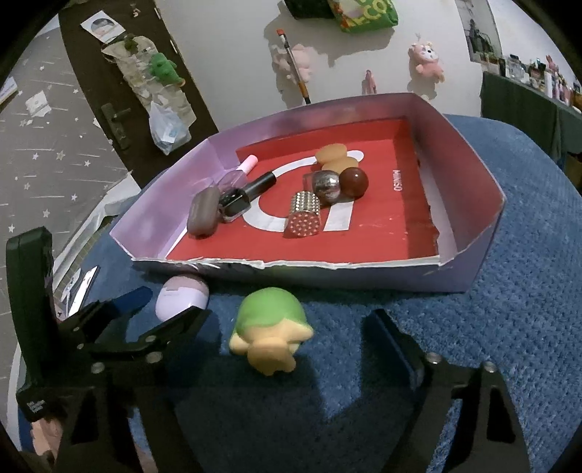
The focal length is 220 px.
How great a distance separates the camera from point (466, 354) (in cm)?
8.2

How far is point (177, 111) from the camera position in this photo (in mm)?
952

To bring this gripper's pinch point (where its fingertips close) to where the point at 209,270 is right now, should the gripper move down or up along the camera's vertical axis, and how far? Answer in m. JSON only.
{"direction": "up", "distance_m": 0.025}

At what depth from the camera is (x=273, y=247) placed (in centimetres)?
18.4

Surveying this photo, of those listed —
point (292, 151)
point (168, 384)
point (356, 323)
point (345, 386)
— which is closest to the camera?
point (168, 384)

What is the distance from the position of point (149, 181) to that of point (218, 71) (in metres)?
0.858

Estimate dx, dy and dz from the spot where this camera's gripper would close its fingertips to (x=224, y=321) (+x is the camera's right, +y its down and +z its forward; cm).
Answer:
(-5.0, 1.3, 2.3)

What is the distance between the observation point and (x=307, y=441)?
8.3 centimetres

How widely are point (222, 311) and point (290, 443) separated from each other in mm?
106

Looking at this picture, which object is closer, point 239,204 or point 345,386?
point 345,386

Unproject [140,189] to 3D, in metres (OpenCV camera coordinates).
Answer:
(-0.652, -0.272, 0.774)

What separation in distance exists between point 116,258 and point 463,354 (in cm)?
47.3

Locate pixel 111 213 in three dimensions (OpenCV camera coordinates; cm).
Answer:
(-68.7, -15.2, 63.8)

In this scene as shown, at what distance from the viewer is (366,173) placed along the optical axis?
0.688 ft

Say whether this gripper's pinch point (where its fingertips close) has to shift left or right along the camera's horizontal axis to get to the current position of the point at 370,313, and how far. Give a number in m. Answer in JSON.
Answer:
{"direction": "right", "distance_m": 0.044}

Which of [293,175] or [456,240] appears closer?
[456,240]

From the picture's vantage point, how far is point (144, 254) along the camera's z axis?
0.230 meters

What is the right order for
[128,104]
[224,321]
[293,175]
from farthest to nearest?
[128,104]
[293,175]
[224,321]

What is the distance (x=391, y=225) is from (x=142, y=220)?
26.9 centimetres

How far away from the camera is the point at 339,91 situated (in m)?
1.040

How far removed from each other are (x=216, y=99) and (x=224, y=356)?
1.594 metres

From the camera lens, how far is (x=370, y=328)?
0.365ft

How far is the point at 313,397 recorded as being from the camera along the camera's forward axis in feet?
0.327

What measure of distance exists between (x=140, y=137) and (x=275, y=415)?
1.183 meters

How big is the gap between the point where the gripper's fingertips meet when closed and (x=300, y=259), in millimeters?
47

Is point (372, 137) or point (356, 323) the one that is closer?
point (356, 323)

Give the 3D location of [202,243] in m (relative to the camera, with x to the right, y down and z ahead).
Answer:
(-0.095, -0.009, 0.224)
